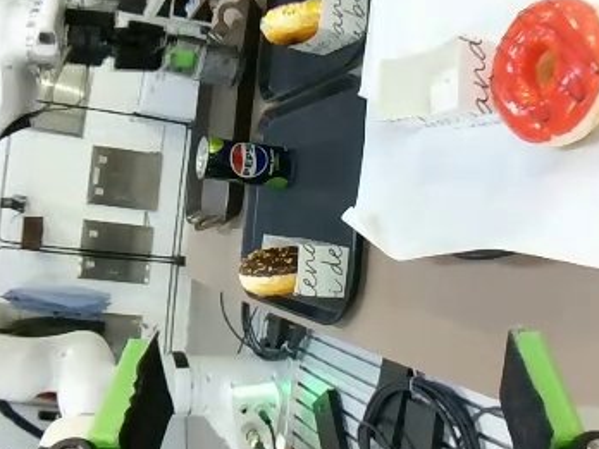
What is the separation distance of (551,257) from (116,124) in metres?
3.489

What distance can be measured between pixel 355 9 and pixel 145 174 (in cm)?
316.0

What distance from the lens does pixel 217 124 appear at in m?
1.119

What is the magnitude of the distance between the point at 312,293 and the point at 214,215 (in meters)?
0.479

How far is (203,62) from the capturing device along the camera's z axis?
0.804 meters

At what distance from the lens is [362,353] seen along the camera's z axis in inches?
34.77

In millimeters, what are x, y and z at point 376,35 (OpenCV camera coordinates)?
(68, -168, 535)

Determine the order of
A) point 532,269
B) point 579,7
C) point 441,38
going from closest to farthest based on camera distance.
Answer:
point 579,7
point 532,269
point 441,38

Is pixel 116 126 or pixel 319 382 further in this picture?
pixel 116 126

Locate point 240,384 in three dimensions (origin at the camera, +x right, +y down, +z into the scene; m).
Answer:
(-0.106, 0.287, 1.090)

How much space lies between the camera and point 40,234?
3.428 m

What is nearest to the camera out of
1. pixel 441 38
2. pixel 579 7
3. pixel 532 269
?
pixel 579 7

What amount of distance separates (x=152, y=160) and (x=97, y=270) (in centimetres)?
73.2

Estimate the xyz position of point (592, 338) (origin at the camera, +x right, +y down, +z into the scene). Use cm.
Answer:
(17.3, 7.1, 34.0)

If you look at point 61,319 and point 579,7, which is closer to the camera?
point 579,7

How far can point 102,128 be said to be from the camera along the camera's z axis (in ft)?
11.588

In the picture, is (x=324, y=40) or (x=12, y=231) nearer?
(x=324, y=40)

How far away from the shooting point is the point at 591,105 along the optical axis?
0.311 m

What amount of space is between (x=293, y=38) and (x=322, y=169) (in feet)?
0.491

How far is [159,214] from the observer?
3656 mm

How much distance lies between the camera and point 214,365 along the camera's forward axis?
1111 millimetres

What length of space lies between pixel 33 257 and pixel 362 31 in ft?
10.660

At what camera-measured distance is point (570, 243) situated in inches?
13.13
